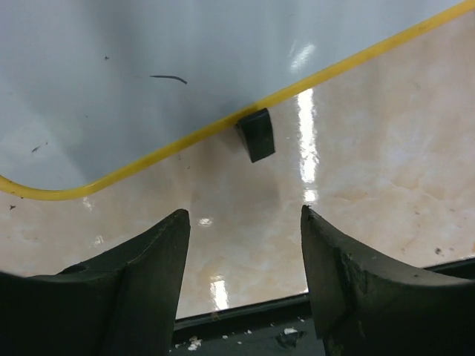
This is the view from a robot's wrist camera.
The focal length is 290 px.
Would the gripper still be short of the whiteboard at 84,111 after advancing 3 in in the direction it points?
no

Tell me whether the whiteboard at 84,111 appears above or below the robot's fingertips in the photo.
The whiteboard at 84,111 appears above the robot's fingertips in the photo.

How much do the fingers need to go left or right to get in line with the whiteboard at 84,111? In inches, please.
3.0 in to the left, roughly.

